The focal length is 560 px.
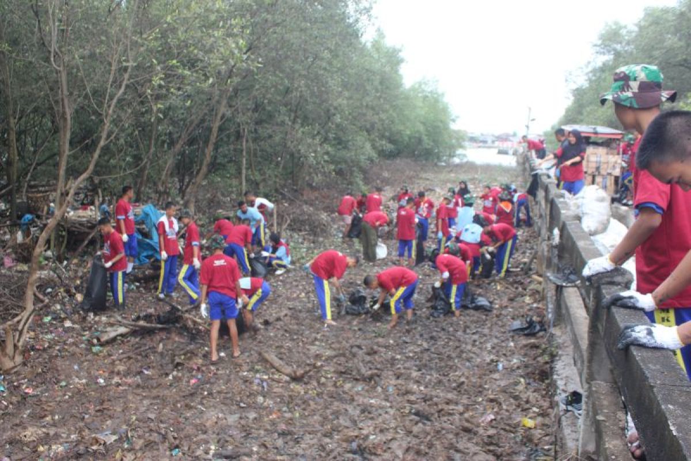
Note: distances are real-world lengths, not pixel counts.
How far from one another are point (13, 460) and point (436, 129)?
1396 inches

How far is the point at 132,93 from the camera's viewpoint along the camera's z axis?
9695 millimetres

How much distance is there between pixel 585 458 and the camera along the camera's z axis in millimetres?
3287

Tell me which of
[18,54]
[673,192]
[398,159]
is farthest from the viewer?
[398,159]

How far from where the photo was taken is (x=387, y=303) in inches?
376

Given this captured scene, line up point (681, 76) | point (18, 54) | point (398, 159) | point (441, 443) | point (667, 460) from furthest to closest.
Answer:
point (398, 159), point (681, 76), point (18, 54), point (441, 443), point (667, 460)

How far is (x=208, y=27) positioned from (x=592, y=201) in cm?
668

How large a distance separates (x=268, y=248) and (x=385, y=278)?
3.99m

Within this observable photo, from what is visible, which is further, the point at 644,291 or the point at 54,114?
the point at 54,114

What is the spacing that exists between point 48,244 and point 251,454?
6.94 metres

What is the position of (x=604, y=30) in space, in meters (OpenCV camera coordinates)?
(13.39, -10.32, 28.83)

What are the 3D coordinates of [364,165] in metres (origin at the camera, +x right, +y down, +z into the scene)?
(0.75, -2.52, 21.69)

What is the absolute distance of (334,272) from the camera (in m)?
8.98

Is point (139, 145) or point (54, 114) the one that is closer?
point (54, 114)

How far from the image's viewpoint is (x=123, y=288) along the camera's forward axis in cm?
862

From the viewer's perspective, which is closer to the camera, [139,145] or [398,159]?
[139,145]

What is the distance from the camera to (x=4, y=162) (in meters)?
10.5

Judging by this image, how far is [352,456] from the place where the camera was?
17.5ft

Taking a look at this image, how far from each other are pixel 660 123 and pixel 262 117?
1452 centimetres

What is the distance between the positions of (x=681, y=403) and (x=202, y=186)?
15963mm

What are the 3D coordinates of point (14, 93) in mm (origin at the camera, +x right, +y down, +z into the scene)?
(-5363, -2217, 9031)

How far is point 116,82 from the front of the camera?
8906 mm

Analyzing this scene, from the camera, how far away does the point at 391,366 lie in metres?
7.49
